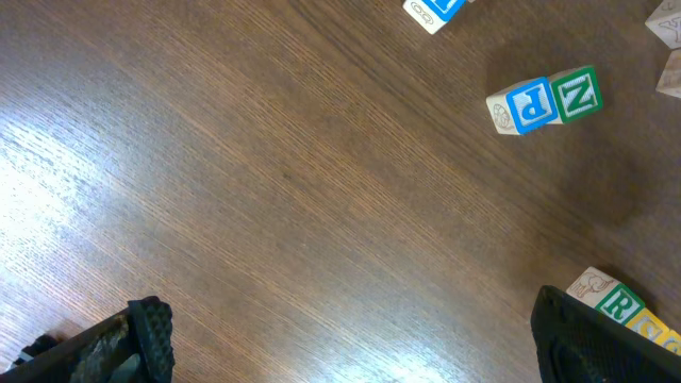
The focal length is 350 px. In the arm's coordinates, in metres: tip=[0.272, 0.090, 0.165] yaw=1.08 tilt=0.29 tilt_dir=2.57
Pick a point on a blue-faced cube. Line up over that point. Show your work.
Blue-faced cube: pixel (521, 106)
Going straight down, the gripper lands at: (333, 198)
Error right in the picture ≈ 0.125 m
Error up in the picture ≈ 0.069 m
Picture right, in the arm's axes = (cos(yaw), sin(yaw)) = (cos(1.08), sin(1.08)) = (0.471, 0.882)
Picture up, in the arm's axes = (-sin(yaw), cos(yaw)) = (-0.882, 0.471)
Move = error right × picture right + error up × picture up = 0.125 × (0.471, 0.882) + 0.069 × (-0.882, 0.471) = (-0.002, 0.143) m
New position = tip + move = (0.272, 0.090) + (-0.002, 0.143) = (0.270, 0.233) m
Distance to move = √((-0.002)² + 0.143²) = 0.143 m
Lined up already (within 0.02 m)? 0.143 ≥ 0.02, so no
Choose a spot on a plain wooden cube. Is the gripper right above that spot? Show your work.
Plain wooden cube: pixel (663, 22)
Going straight down, the gripper lands at: (333, 198)
Error right in the picture ≈ 0.233 m
Error up in the picture ≈ 0.130 m
Picture right, in the arm's axes = (cos(yaw), sin(yaw)) = (cos(1.08), sin(1.08)) = (0.471, 0.882)
Picture up, in the arm's axes = (-sin(yaw), cos(yaw)) = (-0.882, 0.471)
Move = error right × picture right + error up × picture up = 0.233 × (0.471, 0.882) + 0.130 × (-0.882, 0.471) = (-0.005, 0.267) m
New position = tip + move = (0.272, 0.090) + (-0.005, 0.267) = (0.267, 0.357) m
Distance to move = √((-0.005)² + 0.267²) = 0.267 m
Lined up (within 0.02 m)? 0.267 ≥ 0.02, so no
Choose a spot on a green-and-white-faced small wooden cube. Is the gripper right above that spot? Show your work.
Green-and-white-faced small wooden cube: pixel (576, 88)
Going straight down, the gripper lands at: (333, 198)
Error right in the picture ≈ 0.161 m
Error up in the picture ≈ 0.081 m
Picture right, in the arm's axes = (cos(yaw), sin(yaw)) = (cos(1.08), sin(1.08)) = (0.471, 0.882)
Picture up, in the arm's axes = (-sin(yaw), cos(yaw)) = (-0.882, 0.471)
Move = error right × picture right + error up × picture up = 0.161 × (0.471, 0.882) + 0.081 × (-0.882, 0.471) = (0.004, 0.180) m
New position = tip + move = (0.272, 0.090) + (0.004, 0.180) = (0.276, 0.270) m
Distance to move = √(0.004² + 0.180²) = 0.180 m
Lined up (within 0.02 m)? 0.180 ≥ 0.02, so no
